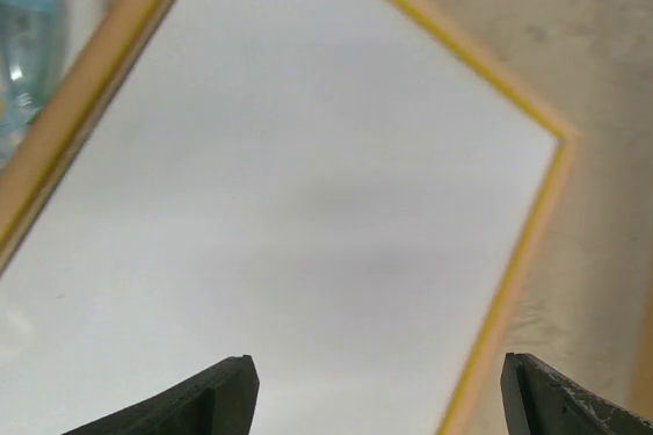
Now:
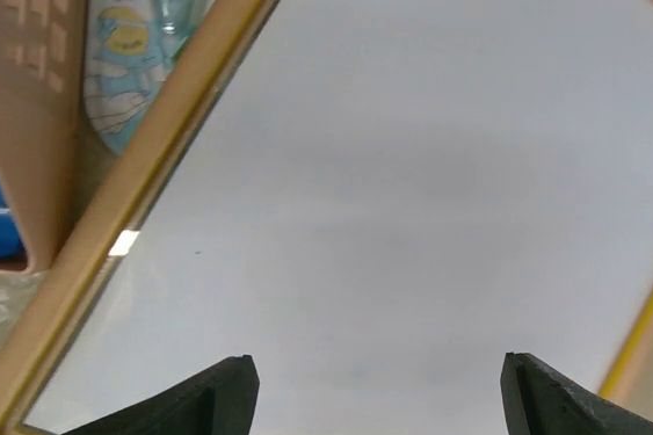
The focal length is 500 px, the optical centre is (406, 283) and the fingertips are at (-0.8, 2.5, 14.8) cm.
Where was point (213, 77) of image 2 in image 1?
[70, 138]
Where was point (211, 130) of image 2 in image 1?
[74, 182]
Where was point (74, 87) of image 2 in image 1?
out of view
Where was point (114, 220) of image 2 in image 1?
out of view
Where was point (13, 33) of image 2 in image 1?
out of view
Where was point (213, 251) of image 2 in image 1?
[89, 290]
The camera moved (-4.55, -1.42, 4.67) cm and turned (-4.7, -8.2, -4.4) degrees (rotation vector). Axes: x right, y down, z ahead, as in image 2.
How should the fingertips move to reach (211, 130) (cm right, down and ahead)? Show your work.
Match in image 1: (74, 182)
Lens distortion: too large to triangulate
Depth ≈ 25.8 cm
Right of the camera = (x - centre x) × depth / focal length = (211 - 406) × 25.8 / 500 = -10.1 cm
Down from the camera = (y - centre y) × depth / focal length = (130 - 283) × 25.8 / 500 = -7.9 cm
From the fingertips = (right, down, depth) - fingertips = (-10.1, -7.9, 25.8) - (-0.8, 2.5, 14.8) = (-9.3, -10.4, 11.0) cm
Between the fingers? no
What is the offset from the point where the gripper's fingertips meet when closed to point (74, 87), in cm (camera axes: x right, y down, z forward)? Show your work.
Match in image 1: out of view, so can't triangulate
Depth ≈ 23.3 cm
Right of the camera ≈ -15.7 cm
Down from the camera ≈ -9.3 cm
From the fingertips = (right, down, depth) - fingertips = (-15.7, -9.3, 23.3) - (-0.8, 2.5, 14.8) = (-14.9, -11.8, 8.5) cm
Between the fingers? no
